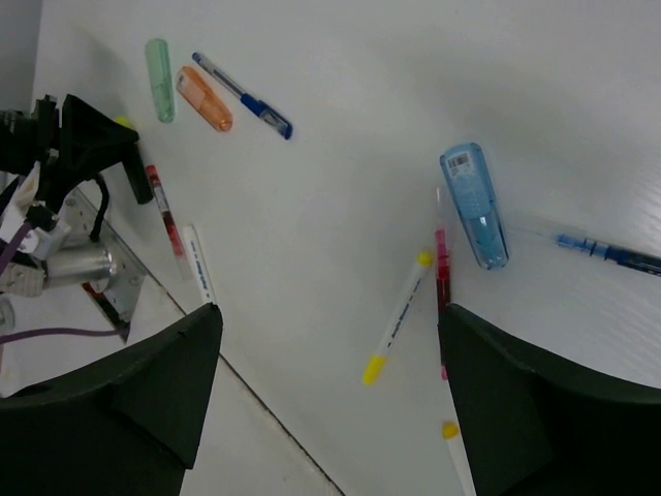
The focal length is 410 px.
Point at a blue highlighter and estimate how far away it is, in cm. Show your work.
Pixel: (476, 207)
Opposite edges: (457, 146), (495, 268)
Apparent size = sqrt((495 - 457)^2 + (268 - 146)^2) = 128 px
True size: about 8.4 cm
Depth = focal length * true size / apparent size = 410 * 8.4 / 128 = 26.9 cm
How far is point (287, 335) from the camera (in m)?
0.389
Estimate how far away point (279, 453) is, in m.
0.413
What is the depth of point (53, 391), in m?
0.073
